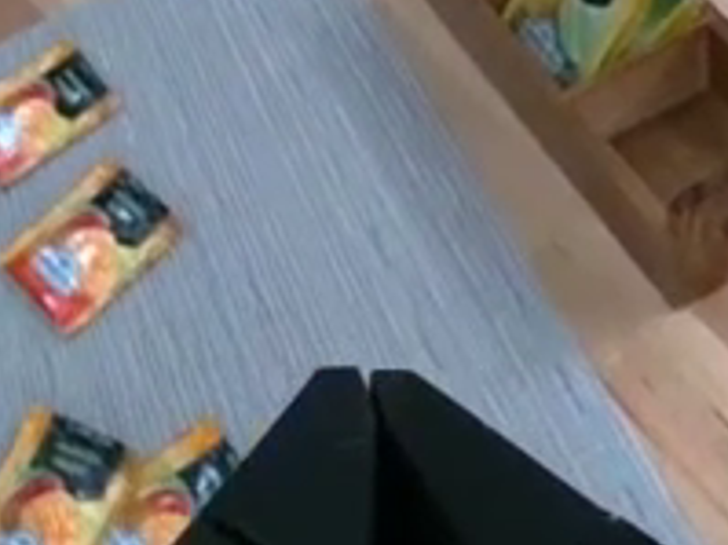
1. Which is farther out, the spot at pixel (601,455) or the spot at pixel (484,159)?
The spot at pixel (484,159)
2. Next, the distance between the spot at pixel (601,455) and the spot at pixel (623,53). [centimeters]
Approximately 16.0 centimetres
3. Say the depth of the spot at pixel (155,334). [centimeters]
Approximately 52.2 centimetres
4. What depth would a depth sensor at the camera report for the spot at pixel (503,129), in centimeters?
Approximately 53.9 centimetres
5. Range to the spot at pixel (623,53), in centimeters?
Approximately 48.3 centimetres
